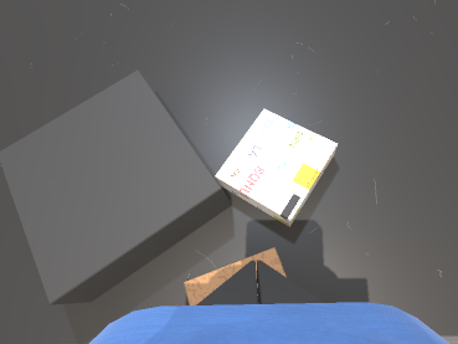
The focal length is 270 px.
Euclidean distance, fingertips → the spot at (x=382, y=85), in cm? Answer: 21.1cm.
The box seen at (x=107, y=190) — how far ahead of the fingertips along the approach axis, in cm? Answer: 4.2cm.
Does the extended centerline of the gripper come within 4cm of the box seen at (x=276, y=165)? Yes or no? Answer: No.
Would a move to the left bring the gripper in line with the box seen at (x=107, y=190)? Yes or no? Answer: Yes.
